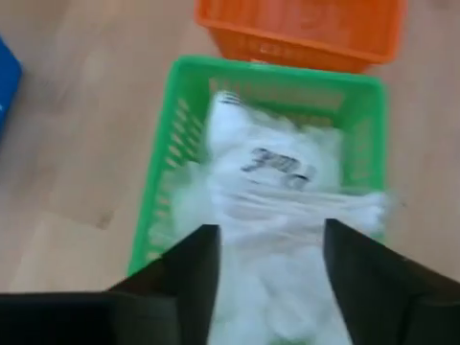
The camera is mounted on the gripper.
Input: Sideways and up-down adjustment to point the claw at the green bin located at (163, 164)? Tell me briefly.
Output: Adjust 51 mm left and 6 mm up.
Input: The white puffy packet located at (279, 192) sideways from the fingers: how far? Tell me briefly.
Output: From here, 7 mm right.
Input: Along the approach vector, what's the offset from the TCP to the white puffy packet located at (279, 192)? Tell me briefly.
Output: About 37 mm along the axis.
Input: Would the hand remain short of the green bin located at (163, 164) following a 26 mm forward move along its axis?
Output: yes
